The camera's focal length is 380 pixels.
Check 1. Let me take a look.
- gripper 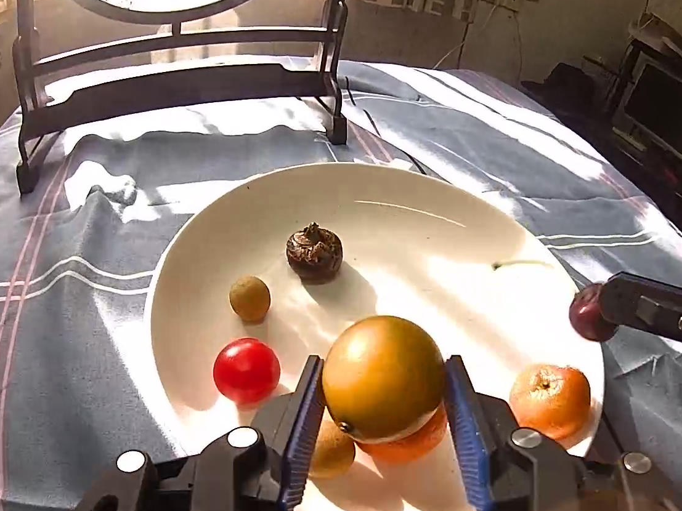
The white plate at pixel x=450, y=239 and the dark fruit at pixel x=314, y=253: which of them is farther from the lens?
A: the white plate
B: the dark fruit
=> A
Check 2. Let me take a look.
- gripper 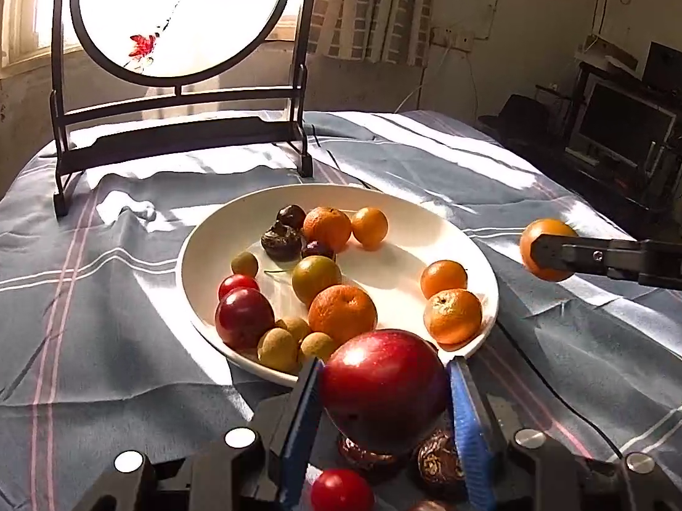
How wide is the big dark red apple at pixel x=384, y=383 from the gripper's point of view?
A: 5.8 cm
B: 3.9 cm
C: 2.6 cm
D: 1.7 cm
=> B
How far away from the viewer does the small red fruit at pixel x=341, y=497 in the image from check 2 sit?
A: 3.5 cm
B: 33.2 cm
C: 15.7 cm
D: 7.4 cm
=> C
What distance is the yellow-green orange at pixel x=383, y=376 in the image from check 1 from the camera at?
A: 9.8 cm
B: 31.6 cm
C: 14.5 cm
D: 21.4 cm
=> A
